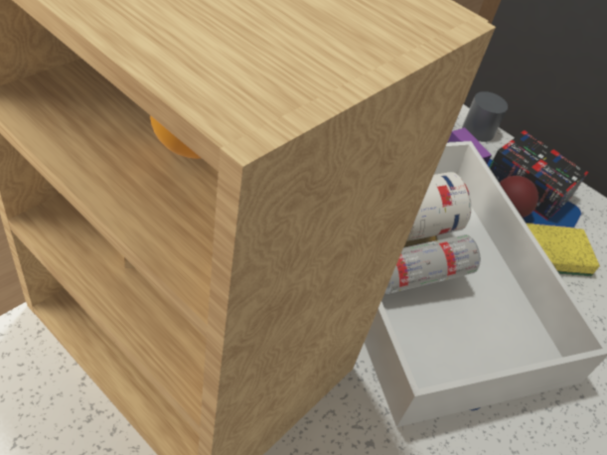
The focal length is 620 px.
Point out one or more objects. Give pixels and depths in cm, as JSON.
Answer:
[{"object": "cylinder", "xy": [485, 115], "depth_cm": 103.9}, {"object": "can", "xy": [435, 262], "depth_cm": 78.3}, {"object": "ball", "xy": [521, 194], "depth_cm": 90.9}, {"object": "box", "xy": [538, 170], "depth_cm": 95.3}]

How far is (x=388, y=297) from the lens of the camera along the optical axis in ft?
2.676

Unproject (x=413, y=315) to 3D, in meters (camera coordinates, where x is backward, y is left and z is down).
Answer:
(-0.802, -0.144, 0.114)

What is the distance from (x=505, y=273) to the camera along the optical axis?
874 millimetres

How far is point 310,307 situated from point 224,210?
0.186 metres

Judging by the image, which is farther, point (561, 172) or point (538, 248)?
point (561, 172)

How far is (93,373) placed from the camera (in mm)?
676

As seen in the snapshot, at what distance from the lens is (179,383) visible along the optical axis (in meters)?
0.522

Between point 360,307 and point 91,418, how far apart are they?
1.009 ft

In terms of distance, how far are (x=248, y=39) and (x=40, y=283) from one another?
1.550ft

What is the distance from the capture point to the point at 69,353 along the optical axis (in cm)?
70.2

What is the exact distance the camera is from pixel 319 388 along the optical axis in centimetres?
66.9

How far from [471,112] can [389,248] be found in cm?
60.5

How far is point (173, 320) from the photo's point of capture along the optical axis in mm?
561

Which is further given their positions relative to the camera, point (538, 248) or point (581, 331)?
point (538, 248)

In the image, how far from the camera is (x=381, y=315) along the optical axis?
2.317 feet

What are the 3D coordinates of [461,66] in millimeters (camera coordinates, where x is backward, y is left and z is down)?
(-400, -104, -107)

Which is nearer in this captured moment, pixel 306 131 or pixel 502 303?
pixel 306 131
